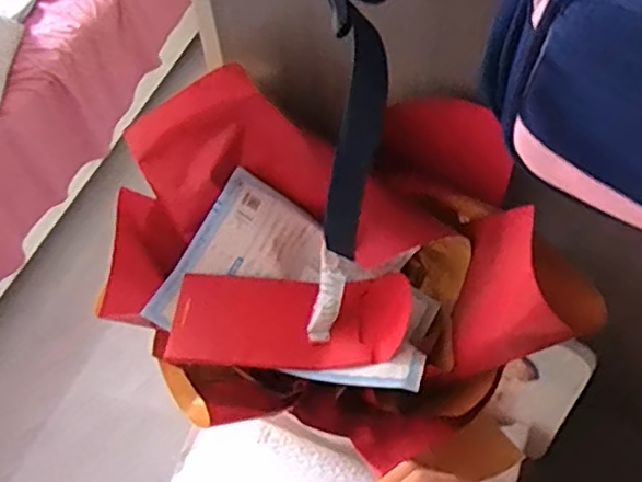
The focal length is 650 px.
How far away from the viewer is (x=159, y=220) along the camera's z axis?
0.63 meters

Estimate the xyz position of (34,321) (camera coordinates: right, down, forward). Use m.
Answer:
(-0.787, 0.220, 1.770)

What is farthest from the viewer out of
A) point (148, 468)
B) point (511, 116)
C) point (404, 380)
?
point (148, 468)

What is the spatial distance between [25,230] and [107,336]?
1.214 feet

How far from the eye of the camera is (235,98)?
0.56 metres

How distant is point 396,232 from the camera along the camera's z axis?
1.673 feet

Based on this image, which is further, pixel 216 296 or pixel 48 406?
pixel 48 406

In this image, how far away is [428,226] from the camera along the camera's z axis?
0.51 meters

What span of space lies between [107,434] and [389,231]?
1.35 meters

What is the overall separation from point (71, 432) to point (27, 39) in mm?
1047

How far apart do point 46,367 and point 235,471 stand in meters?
1.09

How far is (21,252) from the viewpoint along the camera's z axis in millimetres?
1726

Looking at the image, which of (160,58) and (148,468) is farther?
(160,58)

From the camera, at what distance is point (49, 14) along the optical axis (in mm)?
1817

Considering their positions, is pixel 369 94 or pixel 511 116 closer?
pixel 511 116

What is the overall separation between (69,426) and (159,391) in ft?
0.77

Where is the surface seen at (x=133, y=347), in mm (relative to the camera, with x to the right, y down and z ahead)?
(-491, 279, 1699)

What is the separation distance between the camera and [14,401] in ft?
5.37

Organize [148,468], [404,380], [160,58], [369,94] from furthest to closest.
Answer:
[160,58] → [148,468] → [404,380] → [369,94]

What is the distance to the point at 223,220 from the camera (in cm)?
61.4

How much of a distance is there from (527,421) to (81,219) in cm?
163.7

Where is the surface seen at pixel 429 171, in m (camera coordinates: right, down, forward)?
(0.082, -0.053, 0.491)

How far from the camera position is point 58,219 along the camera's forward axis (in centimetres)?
188.3
